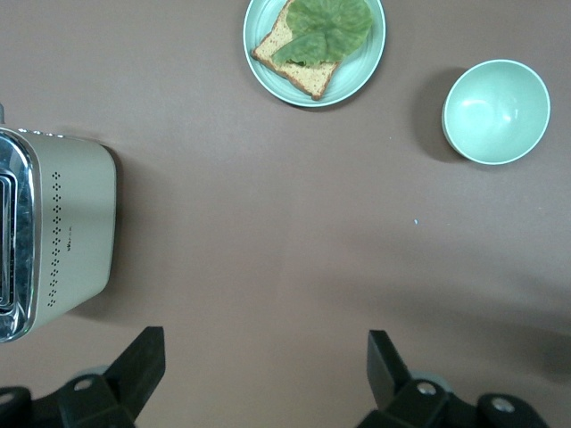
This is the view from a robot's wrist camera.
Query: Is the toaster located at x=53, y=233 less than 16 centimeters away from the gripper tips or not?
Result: No.
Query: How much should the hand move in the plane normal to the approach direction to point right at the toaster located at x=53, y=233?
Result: Left: 27.0 centimeters, then up: 2.2 centimeters.
